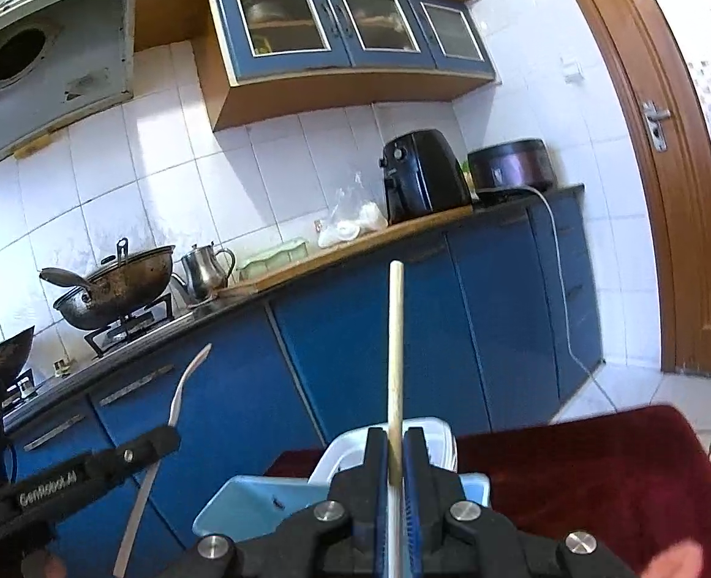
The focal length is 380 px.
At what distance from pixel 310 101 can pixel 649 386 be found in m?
1.621

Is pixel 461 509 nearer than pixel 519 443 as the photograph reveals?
Yes

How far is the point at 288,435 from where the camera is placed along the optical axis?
691 mm

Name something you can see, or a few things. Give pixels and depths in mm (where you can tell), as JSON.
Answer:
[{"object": "white slotted basket", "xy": [440, 439], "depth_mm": 315}, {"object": "light blue tray", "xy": [234, 510], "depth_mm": 234}, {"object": "wok", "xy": [115, 286], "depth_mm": 654}, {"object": "thin wooden chopstick", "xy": [395, 348]}, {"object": "spork", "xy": [174, 414]}, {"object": "kettle", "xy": [207, 271], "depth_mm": 993}]

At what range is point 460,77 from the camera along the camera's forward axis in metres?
1.273

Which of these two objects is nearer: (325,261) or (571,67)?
(325,261)

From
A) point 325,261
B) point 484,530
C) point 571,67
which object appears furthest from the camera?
point 571,67

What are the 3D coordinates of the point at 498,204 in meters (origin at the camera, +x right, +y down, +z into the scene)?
(0.408, -0.258, 1.025)

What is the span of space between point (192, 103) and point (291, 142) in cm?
38.5

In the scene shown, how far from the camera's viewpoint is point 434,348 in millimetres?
876

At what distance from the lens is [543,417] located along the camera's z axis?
1124mm

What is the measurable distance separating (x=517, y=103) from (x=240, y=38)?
1.091 m

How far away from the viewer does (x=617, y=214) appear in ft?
3.748

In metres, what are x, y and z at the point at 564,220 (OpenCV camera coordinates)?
(0.736, -0.269, 1.187)

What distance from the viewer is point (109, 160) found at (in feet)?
3.100

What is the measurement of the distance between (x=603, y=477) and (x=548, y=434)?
10.1 cm

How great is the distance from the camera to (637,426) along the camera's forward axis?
0.305 meters

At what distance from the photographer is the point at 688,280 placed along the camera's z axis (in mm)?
951
